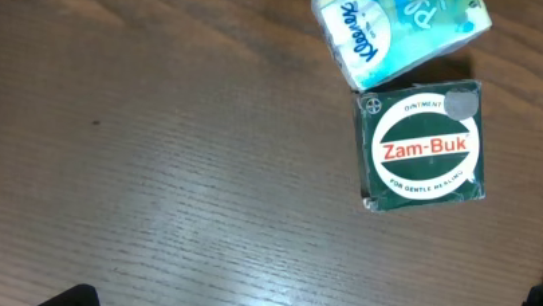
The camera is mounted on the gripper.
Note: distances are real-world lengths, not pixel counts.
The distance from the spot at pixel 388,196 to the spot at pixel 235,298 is 11 cm.
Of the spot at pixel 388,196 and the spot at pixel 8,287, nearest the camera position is the spot at pixel 388,196.
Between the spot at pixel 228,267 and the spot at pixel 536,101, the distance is 20 cm.
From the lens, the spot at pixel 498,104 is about 24 cm away.
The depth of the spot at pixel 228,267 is 26 cm.
